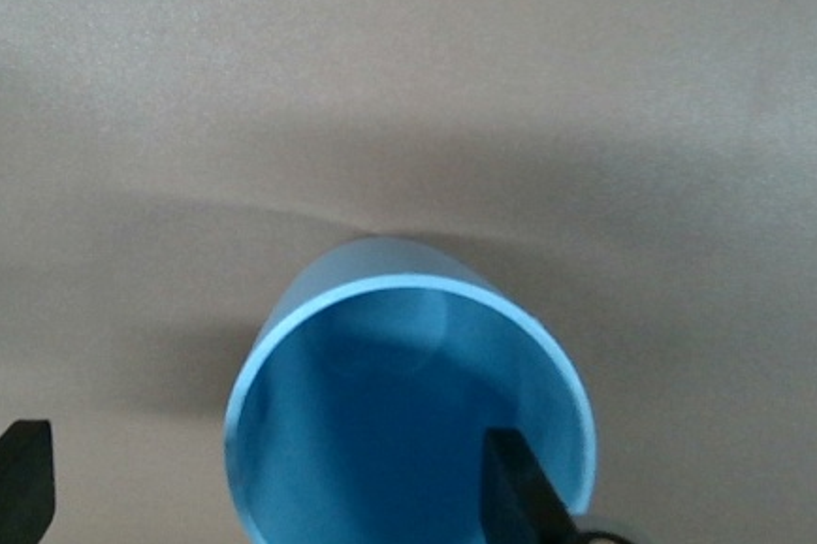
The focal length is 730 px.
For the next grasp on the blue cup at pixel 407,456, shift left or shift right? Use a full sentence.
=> Measured against the claw, the blue cup at pixel 407,456 lies right.
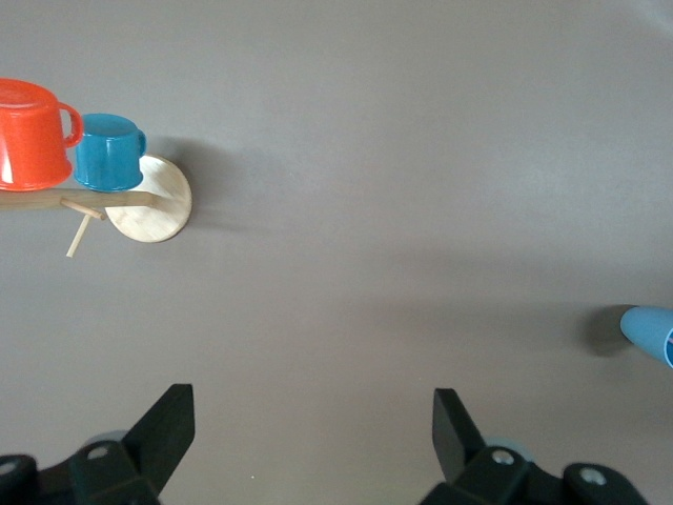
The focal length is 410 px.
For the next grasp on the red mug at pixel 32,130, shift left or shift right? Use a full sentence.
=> Measured against the claw, the red mug at pixel 32,130 lies left.
